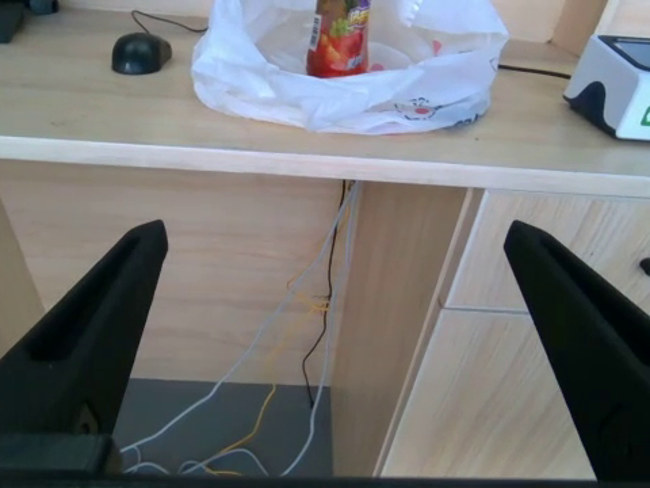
**Question:** Say which is more distant from the camera: the surface at [202, 73] or the surface at [557, 148].
**Answer:** The surface at [557, 148]

**Question:** the depth at the surface at [187, 110]? [millimetres]
**Answer:** 394 mm

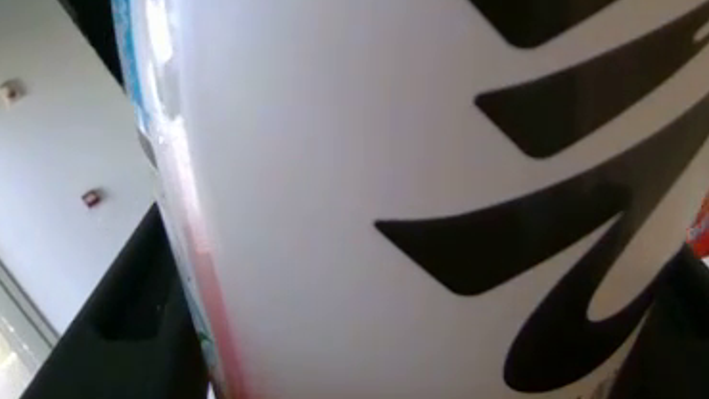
**Question:** the depth at the surface at [115, 286]? [millimetres]
**Answer:** 88 mm

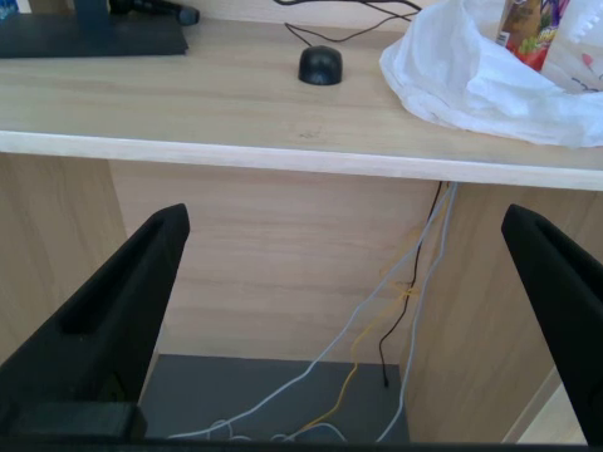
**Question:** the depth at the surface at [30, 314]? [millimetres]
**Answer:** 665 mm

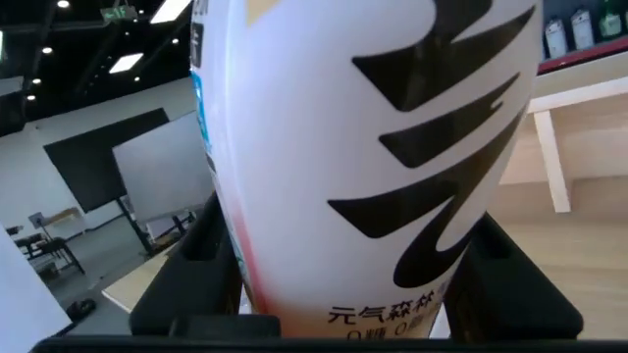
**Question:** the depth at the surface at [360, 38]? [millimetres]
**Answer:** 45 mm

